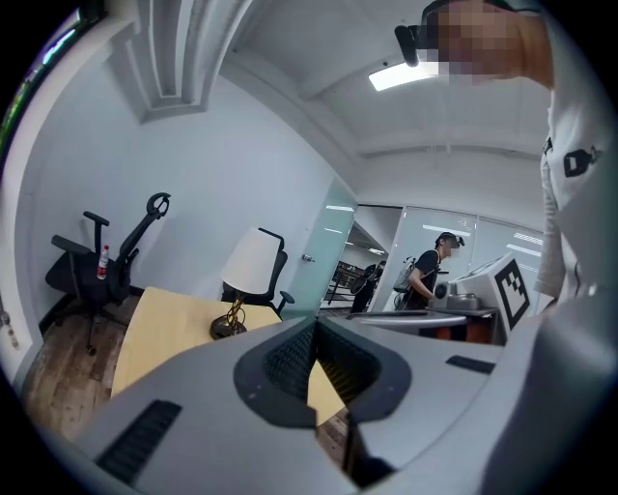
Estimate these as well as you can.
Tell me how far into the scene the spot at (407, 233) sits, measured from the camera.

Roughly 1.89 m

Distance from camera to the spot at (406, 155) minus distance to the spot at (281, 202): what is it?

Roughly 0.36 m

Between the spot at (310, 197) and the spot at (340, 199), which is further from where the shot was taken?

The spot at (340, 199)

